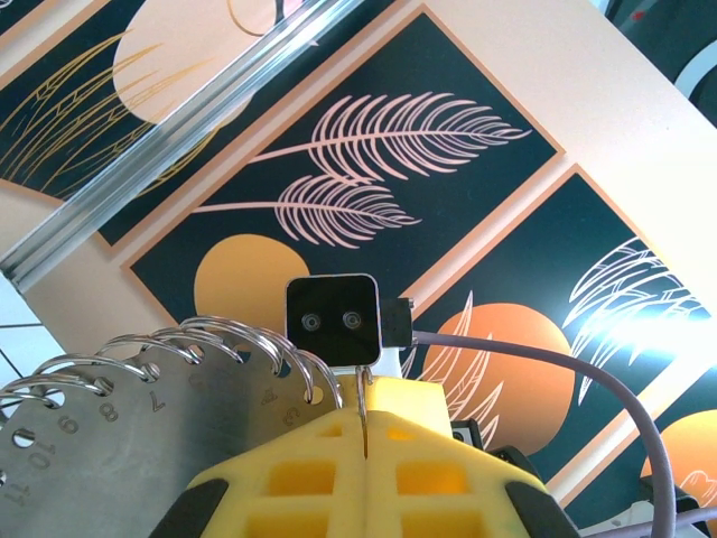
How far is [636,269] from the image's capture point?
2.204ft

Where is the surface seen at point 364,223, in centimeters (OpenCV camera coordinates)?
(1.3, -7.3, 68.1)

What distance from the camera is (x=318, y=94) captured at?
0.694 m

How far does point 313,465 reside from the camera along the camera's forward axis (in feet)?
0.235

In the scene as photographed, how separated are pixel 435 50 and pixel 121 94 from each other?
462 millimetres

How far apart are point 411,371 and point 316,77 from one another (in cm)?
47.8

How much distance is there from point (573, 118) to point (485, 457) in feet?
2.442

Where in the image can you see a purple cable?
[598,372]

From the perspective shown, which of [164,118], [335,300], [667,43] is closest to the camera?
[335,300]

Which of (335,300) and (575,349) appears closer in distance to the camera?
(335,300)

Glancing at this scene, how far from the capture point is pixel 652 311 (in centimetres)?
66.8

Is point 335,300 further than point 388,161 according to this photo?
No

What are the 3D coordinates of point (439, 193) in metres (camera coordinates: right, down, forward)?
(0.128, -0.120, 0.682)

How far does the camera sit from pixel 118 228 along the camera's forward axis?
0.681m

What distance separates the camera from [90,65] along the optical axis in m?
0.486

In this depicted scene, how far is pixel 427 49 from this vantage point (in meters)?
0.697

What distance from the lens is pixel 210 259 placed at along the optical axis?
0.679 metres

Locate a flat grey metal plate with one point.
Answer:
(101, 447)

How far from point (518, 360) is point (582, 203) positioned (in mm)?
261
